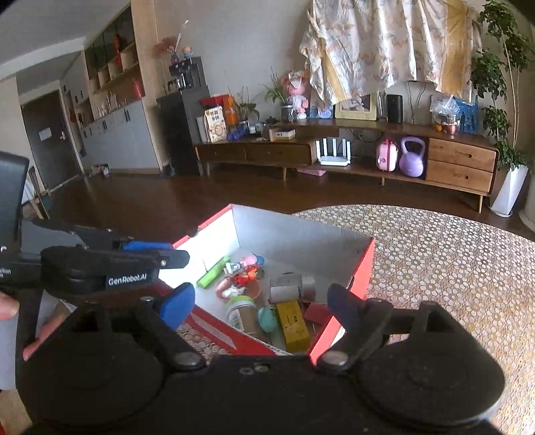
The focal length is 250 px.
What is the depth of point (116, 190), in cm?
273.0
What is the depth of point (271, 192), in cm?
191.8
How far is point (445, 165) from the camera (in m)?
1.24
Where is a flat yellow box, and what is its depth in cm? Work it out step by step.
Pixel: (294, 323)
Edge pixels: (281, 330), (305, 323)
Apparent size = √((305 − 281)² + (330 − 323)²) = 25 px
Actual size ≈ 3.3 cm
Distance = focal length × actual size / apparent size = 250 × 3.3 / 25 = 33.0 cm
